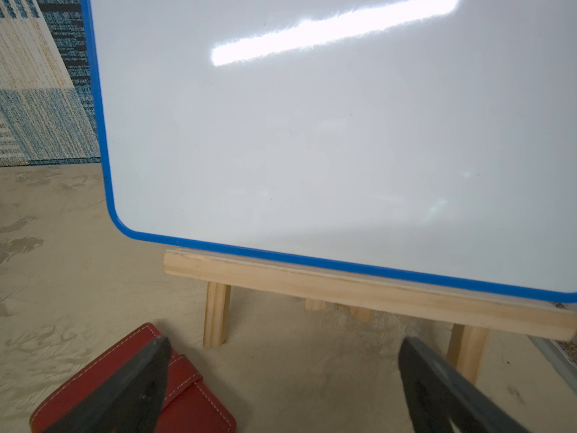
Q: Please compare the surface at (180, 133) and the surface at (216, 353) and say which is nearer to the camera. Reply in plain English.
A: In the depth comparison of the surface at (180, 133) and the surface at (216, 353), the closer one is the surface at (180, 133).
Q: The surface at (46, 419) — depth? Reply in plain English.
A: In camera coordinates, the surface at (46, 419) has a depth of 14.6 cm.
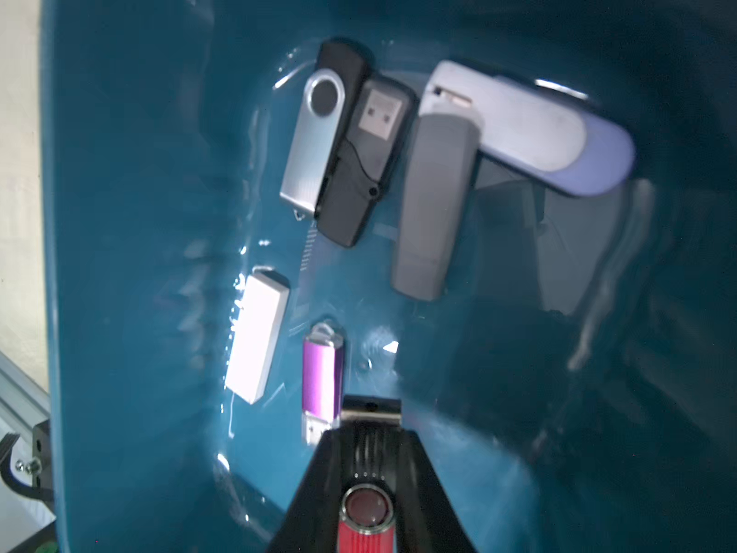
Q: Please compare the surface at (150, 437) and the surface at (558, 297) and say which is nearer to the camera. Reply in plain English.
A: In the depth comparison of the surface at (150, 437) and the surface at (558, 297), the closer one is the surface at (558, 297).
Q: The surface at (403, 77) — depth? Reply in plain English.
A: In camera coordinates, the surface at (403, 77) has a depth of 10.4 cm.
